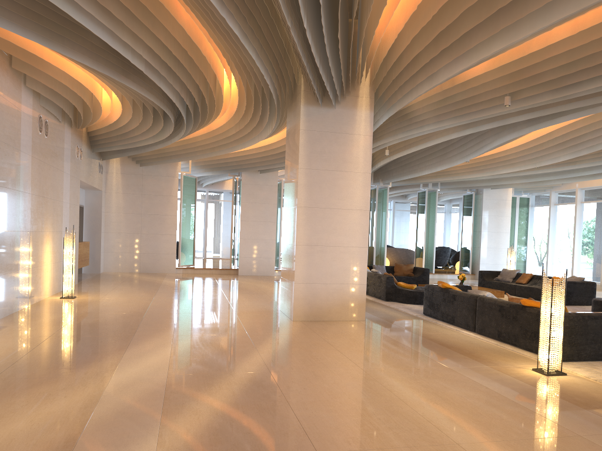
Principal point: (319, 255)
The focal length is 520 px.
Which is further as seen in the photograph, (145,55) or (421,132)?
(421,132)

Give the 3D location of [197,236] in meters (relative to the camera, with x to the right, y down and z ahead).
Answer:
(-5.82, -0.92, 24.92)

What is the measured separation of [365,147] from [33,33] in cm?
495

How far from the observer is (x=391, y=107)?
348 inches

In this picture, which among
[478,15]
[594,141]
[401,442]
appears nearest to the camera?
[401,442]

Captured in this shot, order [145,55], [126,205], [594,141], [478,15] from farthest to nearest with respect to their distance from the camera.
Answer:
[126,205]
[594,141]
[145,55]
[478,15]

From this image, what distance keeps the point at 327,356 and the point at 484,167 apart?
11482 mm

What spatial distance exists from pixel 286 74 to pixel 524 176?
1170 centimetres

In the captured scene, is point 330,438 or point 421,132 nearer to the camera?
point 330,438

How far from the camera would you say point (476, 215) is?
20408mm

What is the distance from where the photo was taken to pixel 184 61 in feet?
24.3

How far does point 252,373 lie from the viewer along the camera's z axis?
5214 mm

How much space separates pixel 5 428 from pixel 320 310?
219 inches

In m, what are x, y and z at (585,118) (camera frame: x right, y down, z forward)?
(5.33, -2.74, 10.41)

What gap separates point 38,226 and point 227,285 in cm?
557

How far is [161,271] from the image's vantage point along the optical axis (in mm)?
17491

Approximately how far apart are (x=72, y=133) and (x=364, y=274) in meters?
7.84

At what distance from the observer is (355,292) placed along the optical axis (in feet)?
28.8

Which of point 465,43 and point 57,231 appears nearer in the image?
point 465,43

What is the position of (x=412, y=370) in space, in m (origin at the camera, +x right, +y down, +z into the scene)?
(1.00, 1.23, 5.58)

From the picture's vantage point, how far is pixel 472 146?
12.5 m

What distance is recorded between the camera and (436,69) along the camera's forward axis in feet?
22.0

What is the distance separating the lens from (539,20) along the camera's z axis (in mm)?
5076
